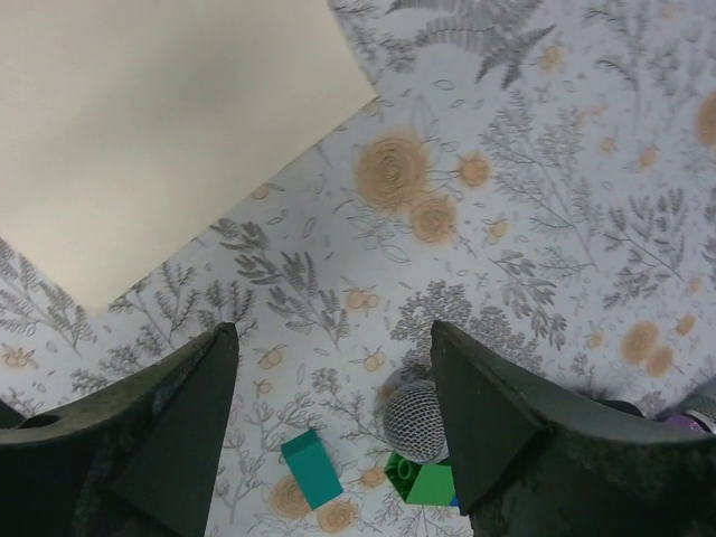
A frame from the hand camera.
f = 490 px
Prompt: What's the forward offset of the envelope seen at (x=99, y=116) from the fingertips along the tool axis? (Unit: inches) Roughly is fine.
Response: 4

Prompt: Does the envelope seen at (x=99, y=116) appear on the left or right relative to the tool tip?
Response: left

